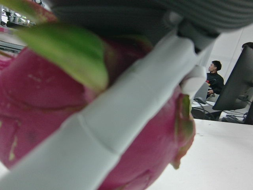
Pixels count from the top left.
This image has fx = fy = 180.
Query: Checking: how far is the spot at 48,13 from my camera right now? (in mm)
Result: About 95 mm from the camera.
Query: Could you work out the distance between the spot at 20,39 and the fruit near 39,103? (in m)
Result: Roughly 0.028 m in a straight line.
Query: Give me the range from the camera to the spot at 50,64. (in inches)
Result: The depth is 3.3 in.
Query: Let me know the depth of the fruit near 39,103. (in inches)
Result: Maybe 3.2 in.
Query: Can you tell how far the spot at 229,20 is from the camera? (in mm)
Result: About 64 mm.
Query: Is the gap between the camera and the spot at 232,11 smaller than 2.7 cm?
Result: no
